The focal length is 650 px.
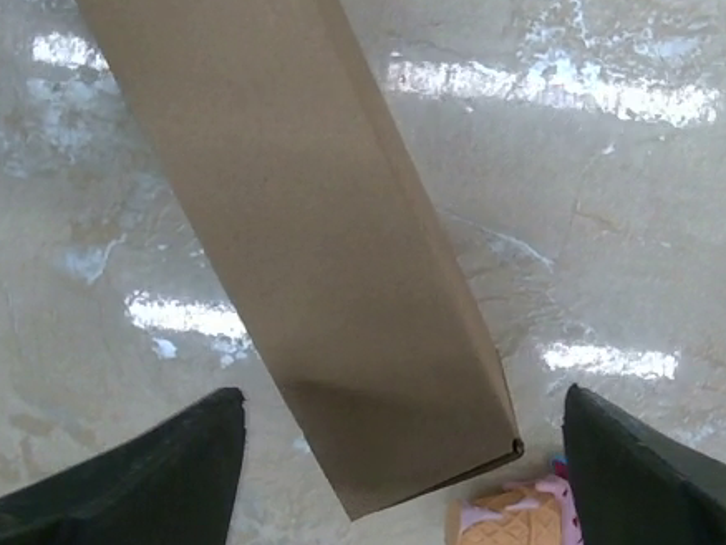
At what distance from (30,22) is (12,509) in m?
0.233

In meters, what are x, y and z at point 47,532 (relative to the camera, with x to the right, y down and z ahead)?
(-0.034, 0.028, 0.069)

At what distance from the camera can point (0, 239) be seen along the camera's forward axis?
276 mm

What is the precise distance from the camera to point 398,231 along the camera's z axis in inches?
6.14

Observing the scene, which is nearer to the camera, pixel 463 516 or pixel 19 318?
pixel 463 516

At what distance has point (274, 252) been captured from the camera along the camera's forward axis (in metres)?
0.161

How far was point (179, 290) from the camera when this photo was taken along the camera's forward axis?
0.885 ft

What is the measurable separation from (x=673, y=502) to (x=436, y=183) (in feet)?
0.591

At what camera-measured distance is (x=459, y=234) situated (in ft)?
0.825

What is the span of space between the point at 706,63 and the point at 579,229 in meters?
0.073

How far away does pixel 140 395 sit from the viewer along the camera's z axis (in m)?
0.279

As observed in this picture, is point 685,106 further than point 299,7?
Yes

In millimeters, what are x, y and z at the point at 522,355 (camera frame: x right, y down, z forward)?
(64, 33, 255)

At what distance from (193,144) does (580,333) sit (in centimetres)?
16.5

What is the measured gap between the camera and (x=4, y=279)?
0.279m

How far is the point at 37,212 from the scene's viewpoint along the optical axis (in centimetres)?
27.2

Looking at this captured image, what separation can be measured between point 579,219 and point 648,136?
39mm

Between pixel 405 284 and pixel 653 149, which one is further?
pixel 653 149

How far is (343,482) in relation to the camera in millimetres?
170

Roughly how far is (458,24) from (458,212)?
0.222 feet

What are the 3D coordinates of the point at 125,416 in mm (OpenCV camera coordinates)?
(-101, 62, 281)

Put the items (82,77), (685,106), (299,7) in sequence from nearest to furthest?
(299,7), (685,106), (82,77)

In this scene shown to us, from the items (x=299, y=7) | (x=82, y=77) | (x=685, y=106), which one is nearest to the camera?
(x=299, y=7)
